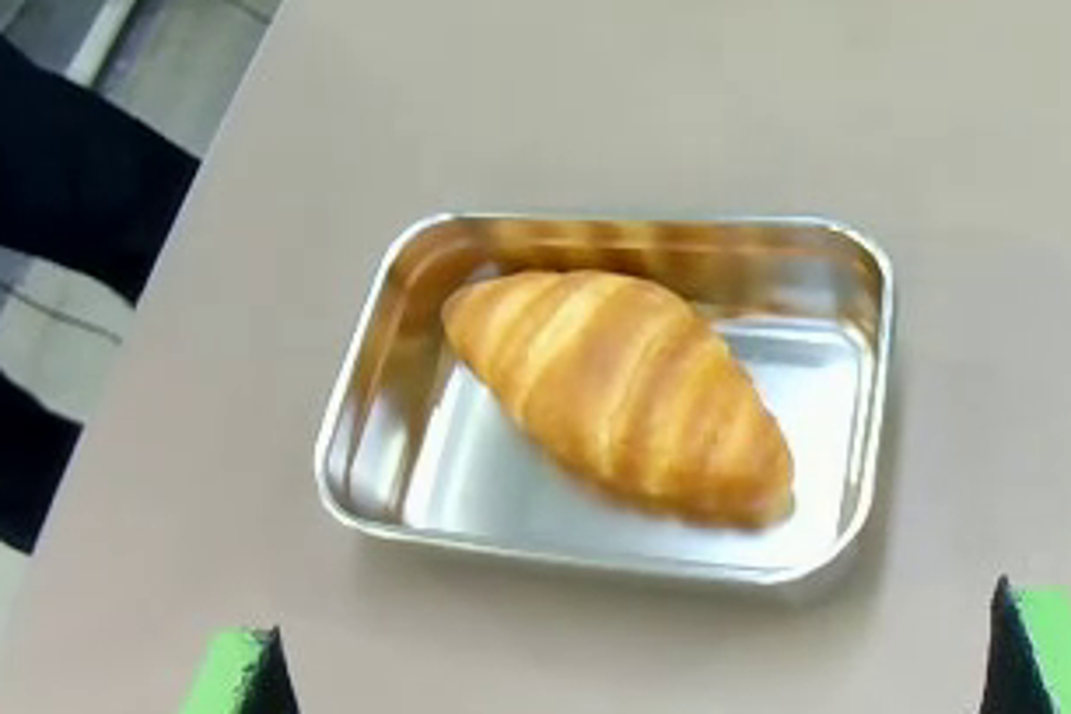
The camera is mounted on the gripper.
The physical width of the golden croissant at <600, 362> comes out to 6.9 cm.
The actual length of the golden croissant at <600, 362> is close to 12.6 cm.
